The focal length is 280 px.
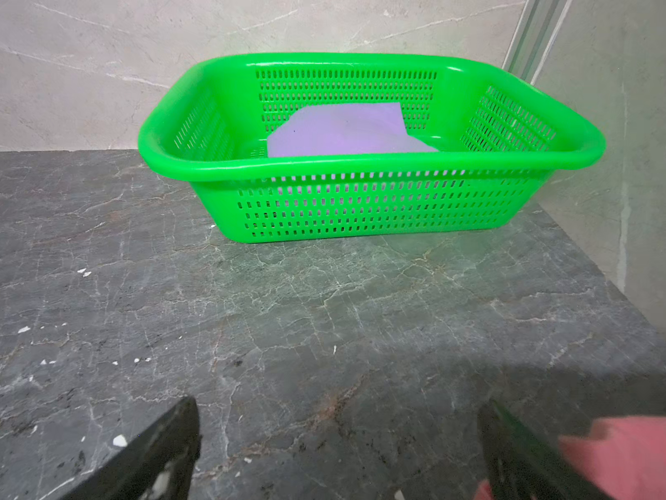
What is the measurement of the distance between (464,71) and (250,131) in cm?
29.1

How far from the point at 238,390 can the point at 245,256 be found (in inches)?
4.45

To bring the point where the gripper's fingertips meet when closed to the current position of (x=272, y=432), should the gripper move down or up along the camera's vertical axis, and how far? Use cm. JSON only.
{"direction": "down", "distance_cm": 5.0}

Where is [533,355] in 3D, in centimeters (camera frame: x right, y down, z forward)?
(14.6, 7.2, 20.0)

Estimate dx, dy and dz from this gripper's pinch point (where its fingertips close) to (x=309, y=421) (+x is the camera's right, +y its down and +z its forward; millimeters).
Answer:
(-16, 47, 76)

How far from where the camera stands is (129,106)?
1.252ft

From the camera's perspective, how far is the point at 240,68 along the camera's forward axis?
0.348m

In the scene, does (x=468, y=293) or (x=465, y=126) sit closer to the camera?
(x=468, y=293)

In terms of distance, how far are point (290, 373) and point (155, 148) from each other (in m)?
0.167

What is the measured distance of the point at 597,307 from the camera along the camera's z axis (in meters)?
0.227

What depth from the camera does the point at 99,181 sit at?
336 millimetres

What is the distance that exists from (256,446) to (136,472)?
0.117 m

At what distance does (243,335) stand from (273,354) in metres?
0.027

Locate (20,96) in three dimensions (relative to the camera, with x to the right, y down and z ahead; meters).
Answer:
(-0.391, -0.182, 0.362)

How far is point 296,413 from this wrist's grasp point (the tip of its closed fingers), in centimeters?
9.4

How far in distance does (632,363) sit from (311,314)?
23.6 centimetres

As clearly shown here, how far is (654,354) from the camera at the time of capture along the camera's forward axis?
201 mm

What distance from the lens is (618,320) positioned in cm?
21.9

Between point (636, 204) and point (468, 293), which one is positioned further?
point (636, 204)

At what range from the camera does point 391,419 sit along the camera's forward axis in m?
0.171

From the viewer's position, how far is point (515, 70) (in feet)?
1.271

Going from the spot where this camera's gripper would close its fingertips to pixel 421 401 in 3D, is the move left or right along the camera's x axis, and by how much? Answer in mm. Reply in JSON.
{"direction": "right", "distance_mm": 56}

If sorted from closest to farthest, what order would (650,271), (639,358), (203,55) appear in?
1. (639,358)
2. (650,271)
3. (203,55)

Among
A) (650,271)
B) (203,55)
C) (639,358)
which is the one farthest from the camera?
(203,55)

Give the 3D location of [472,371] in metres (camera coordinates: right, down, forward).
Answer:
(0.097, 0.079, 0.191)

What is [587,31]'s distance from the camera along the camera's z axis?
308 mm

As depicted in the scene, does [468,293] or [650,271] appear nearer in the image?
[468,293]
